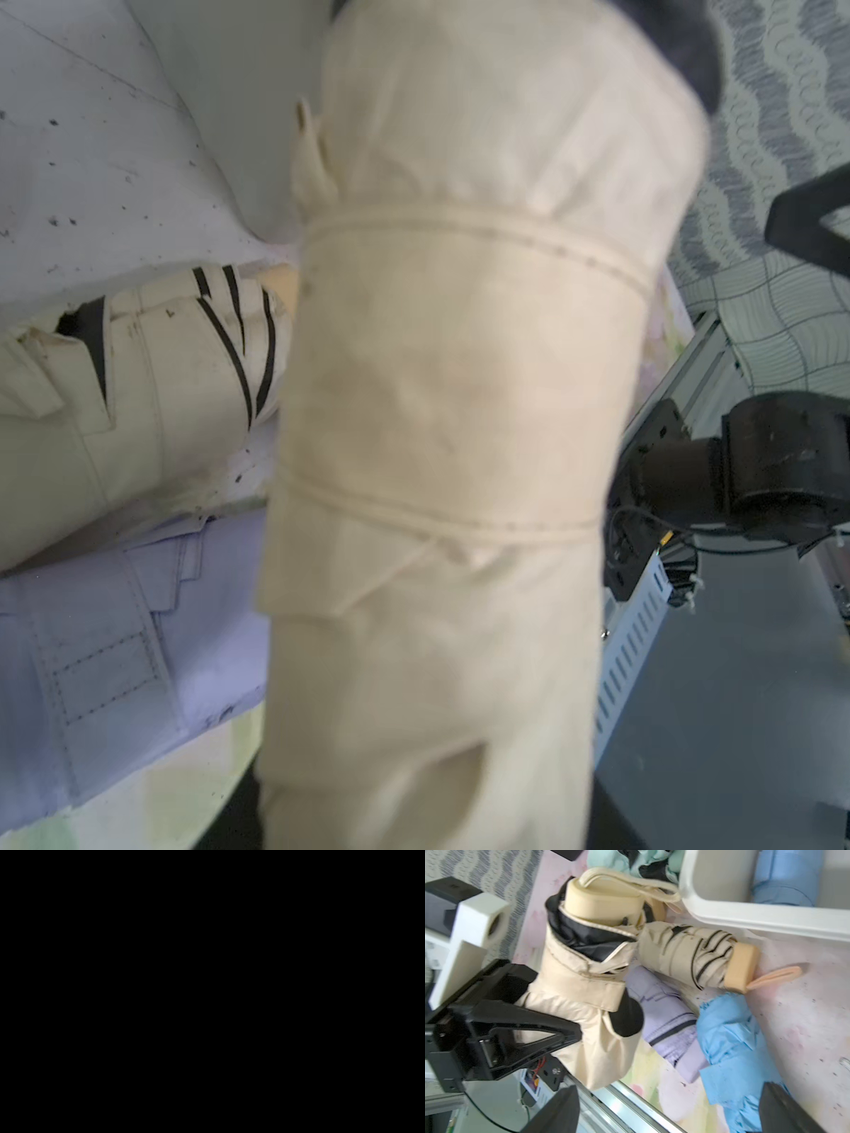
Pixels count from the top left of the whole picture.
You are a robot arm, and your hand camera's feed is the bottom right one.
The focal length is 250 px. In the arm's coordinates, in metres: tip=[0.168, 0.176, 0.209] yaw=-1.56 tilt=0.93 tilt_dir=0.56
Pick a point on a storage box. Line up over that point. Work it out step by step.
Storage box: pixel (814, 923)
Going straight down, the gripper lands at: (774, 1064)
Gap right in the image ≈ 0.055 m
Gap up in the image ≈ 0.075 m
Image right, in the arm's axes = (cos(yaw), sin(yaw)) = (cos(-1.56), sin(-1.56)) = (0.011, -1.000)
Image up, in the arm's axes = (-sin(yaw), cos(yaw)) = (1.000, 0.011)
Move = gap right × image right + gap up × image up = 0.055 × (0.011, -1.000) + 0.075 × (1.000, 0.011) = (0.076, -0.054) m
New position = tip + move = (0.168, 0.176) + (0.076, -0.054) = (0.244, 0.122) m
Distance to move = √(0.076² + (-0.054)²) = 0.093 m
Already lined up (within 0.02 m)? 0.093 ≥ 0.02, so no
